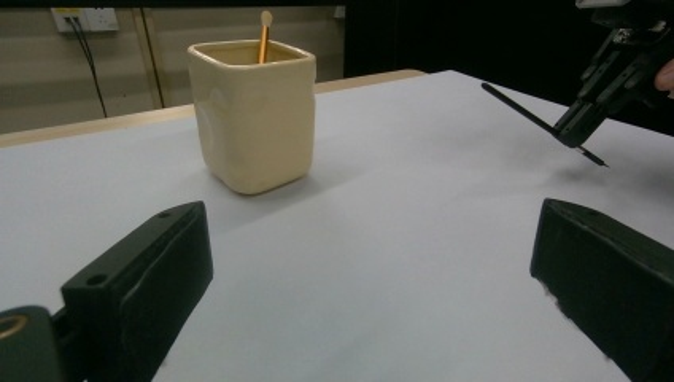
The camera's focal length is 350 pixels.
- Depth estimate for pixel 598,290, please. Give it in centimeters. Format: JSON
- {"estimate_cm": 6.7}
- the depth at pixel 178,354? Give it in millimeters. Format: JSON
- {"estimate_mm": 177}
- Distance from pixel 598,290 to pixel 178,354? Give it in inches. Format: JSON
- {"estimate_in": 7.3}
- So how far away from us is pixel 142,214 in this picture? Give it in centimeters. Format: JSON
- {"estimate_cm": 26.8}
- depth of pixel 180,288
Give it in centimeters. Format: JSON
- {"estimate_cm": 7.5}
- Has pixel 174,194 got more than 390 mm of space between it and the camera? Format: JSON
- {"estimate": false}
